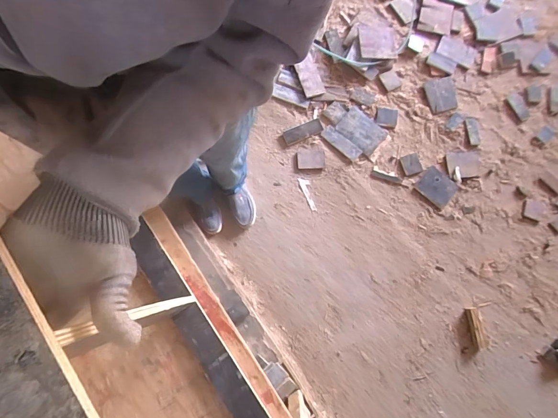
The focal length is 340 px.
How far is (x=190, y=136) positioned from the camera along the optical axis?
0.332 m

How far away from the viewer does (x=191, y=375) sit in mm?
722

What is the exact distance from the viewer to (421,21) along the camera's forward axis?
1.493 meters

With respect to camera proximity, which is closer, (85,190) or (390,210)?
(85,190)

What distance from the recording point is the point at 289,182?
4.816 ft

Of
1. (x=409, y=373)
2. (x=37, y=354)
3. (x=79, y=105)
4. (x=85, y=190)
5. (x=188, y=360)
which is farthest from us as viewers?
(x=409, y=373)

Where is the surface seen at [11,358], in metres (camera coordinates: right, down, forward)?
(-0.173, 0.097, 0.223)

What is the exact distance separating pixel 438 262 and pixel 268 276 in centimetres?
69.8

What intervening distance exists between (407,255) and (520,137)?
2.083 ft

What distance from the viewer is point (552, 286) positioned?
1323mm

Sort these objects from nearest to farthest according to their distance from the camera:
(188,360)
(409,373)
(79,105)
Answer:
(79,105) → (188,360) → (409,373)

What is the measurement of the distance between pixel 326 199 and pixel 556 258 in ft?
2.961

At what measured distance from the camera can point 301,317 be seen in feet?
4.501

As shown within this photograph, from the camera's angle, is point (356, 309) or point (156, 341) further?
point (356, 309)

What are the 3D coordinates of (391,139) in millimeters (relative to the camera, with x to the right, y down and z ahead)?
(479, -295, 1469)

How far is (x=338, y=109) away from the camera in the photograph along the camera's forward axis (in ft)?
4.930

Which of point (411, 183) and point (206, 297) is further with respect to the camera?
point (411, 183)

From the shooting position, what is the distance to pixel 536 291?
4.348 feet

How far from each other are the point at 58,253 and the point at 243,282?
3.783 feet

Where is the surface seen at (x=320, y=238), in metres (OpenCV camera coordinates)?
(0.174, 0.123, 1.433)

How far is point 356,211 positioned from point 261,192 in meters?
0.413

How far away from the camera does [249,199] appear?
1.418 m

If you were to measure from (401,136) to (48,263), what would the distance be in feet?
4.755
